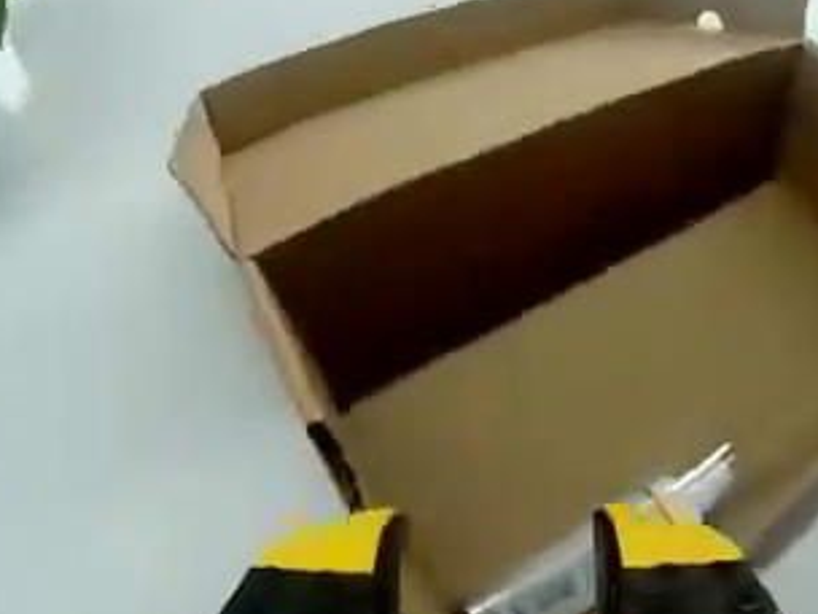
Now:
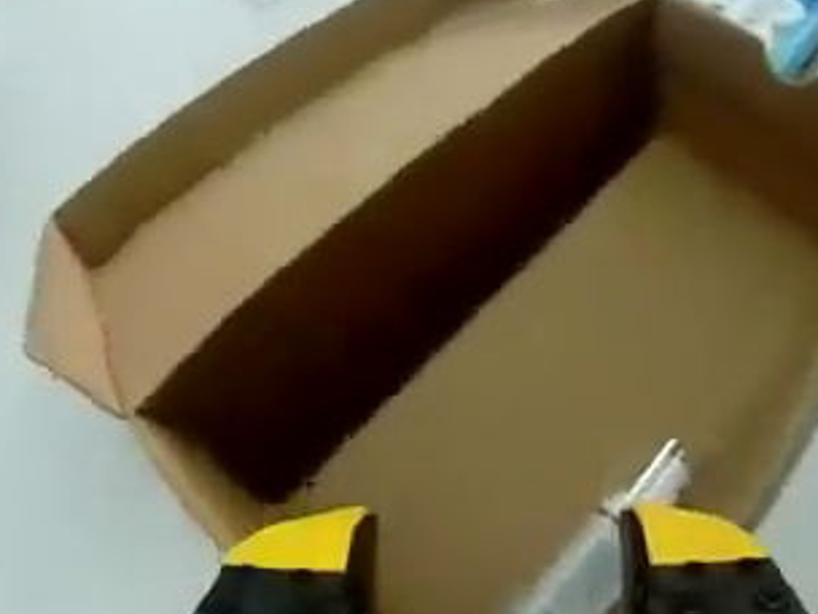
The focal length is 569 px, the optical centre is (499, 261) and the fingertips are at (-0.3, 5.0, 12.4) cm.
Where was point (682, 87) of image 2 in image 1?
[806, 137]
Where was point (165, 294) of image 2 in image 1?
[284, 186]
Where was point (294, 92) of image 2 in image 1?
[454, 53]
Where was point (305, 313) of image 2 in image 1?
[427, 230]
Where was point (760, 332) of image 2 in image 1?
out of view
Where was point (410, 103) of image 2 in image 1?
[564, 82]
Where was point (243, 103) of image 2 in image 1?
[405, 47]
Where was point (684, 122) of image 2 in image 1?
[800, 171]
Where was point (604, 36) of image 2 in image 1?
[749, 71]
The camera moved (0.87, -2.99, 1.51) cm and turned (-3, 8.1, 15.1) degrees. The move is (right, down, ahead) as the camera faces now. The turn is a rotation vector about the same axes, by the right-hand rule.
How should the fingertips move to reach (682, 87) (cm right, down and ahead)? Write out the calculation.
In image 1: (806, 137)
Lens distortion: too large to triangulate
Estimated depth ≈ 28.4 cm
Right of the camera ≈ 9.8 cm
Down from the camera ≈ -9.3 cm
From the fingertips = (right, down, depth) − fingertips = (9.8, -9.3, 28.4) − (-0.3, 5.0, 12.4) = (10.1, -14.3, 16.0) cm
Between the fingers? no
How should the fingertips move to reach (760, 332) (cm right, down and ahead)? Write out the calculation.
In image 1: out of view, so can't triangulate
Estimated depth ≈ 25.3 cm
Right of the camera ≈ 12.6 cm
Down from the camera ≈ 3.5 cm
From the fingertips = (right, down, depth) − fingertips = (12.6, 3.5, 25.3) − (-0.3, 5.0, 12.4) = (12.9, -1.5, 12.9) cm
Between the fingers? no
